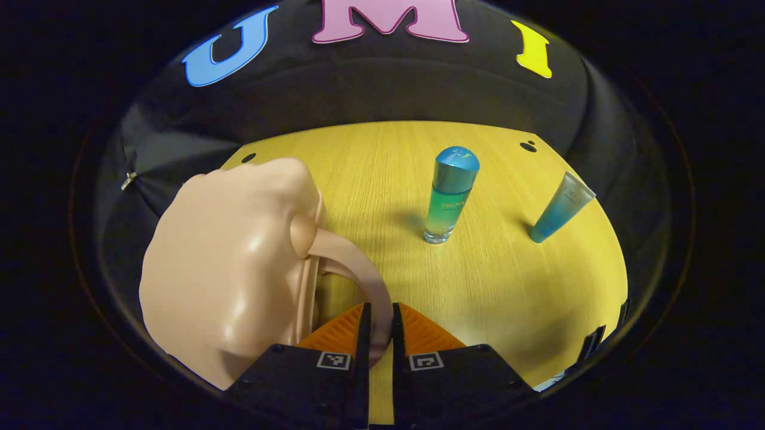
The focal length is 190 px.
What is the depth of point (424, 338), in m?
0.087
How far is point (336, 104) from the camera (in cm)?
42.1
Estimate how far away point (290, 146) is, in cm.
43.7
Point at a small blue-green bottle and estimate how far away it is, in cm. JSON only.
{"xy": [458, 165], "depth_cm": 12.9}
